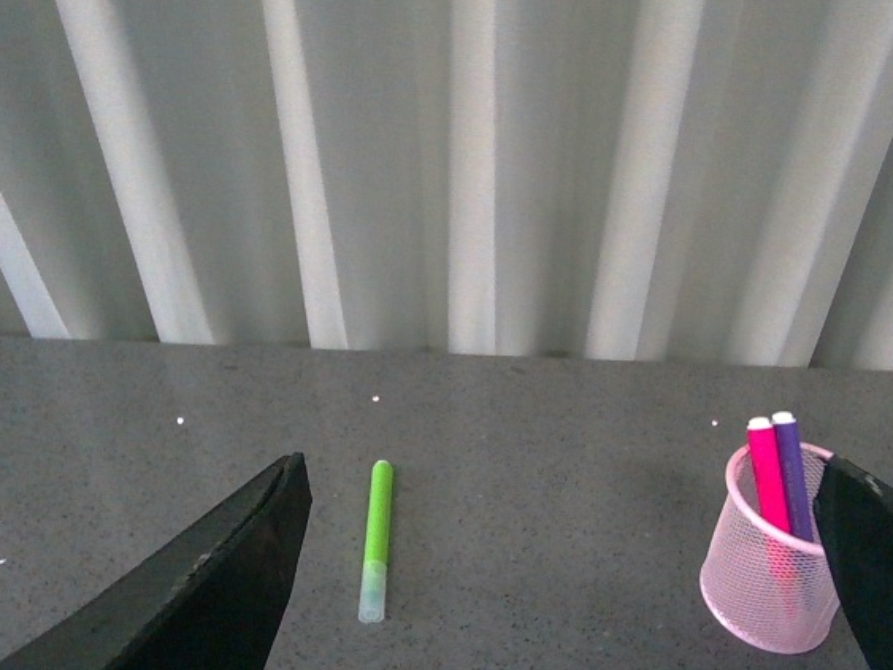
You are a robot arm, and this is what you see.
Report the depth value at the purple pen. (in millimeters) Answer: ~367 mm
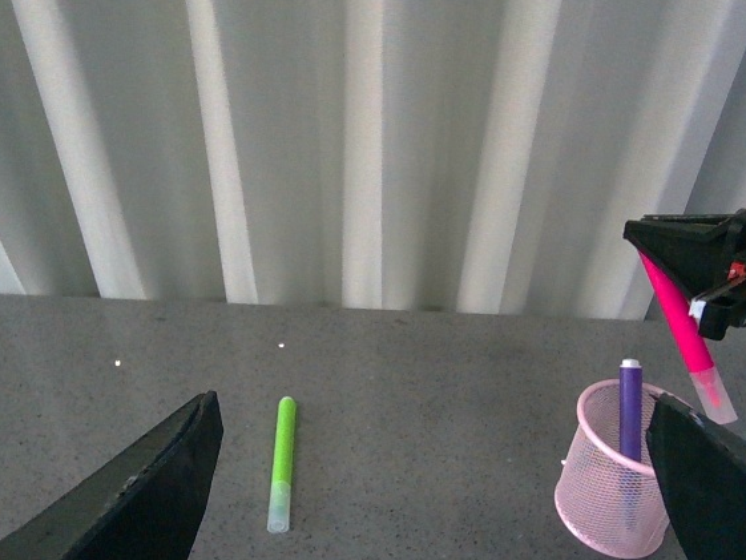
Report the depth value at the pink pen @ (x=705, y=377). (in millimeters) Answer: ~311 mm
